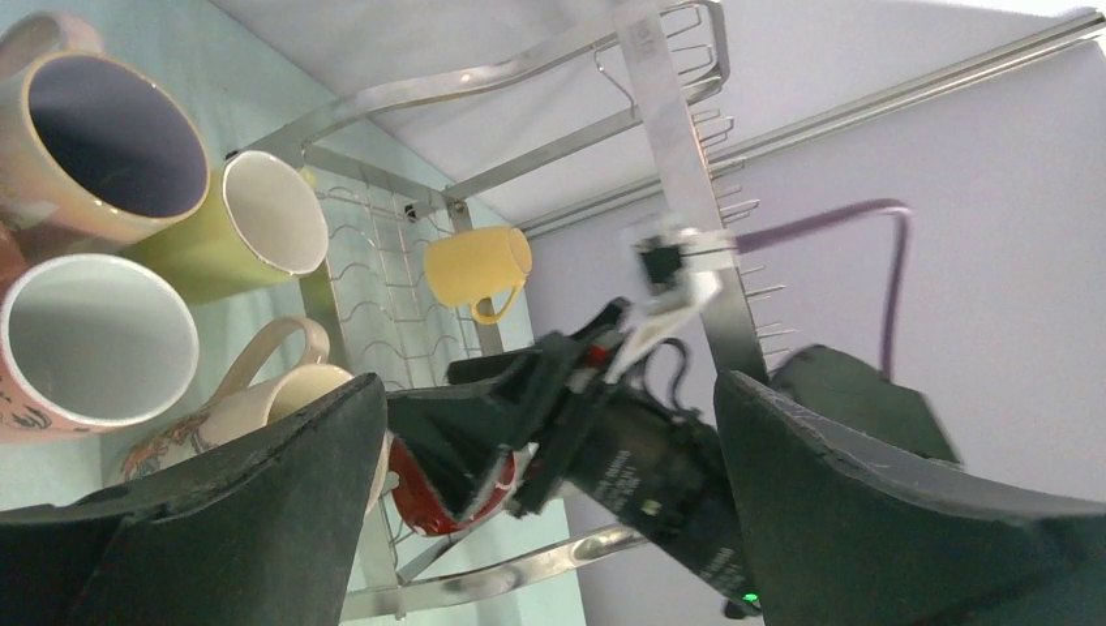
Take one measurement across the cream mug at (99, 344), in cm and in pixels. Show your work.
True size ≈ 8.3 cm
Opposite edges: (99, 254), (99, 432)
Apparent size = 432 - 254 = 178 px
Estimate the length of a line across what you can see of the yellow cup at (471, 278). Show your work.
True size ≈ 11.7 cm
Opposite edges: (429, 287), (532, 266)
Apparent size = √((532 - 429)² + (287 - 266)²) = 105 px
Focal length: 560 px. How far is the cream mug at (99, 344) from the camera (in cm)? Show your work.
Depth = focal length · true size / apparent size = 560 · 8.3 / 178 = 26.1 cm
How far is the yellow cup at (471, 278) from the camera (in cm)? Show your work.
Depth = focal length · true size / apparent size = 560 · 11.7 / 105 = 62.4 cm
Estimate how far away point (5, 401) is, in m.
0.23
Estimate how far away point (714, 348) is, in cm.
36.2
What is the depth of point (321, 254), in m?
0.39
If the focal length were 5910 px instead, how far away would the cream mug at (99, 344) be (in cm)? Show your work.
Depth = focal length · true size / apparent size = 5910 · 8.3 / 178 = 275.6 cm
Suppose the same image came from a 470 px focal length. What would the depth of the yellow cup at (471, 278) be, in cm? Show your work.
Depth = focal length · true size / apparent size = 470 · 11.7 / 105 = 52.4 cm
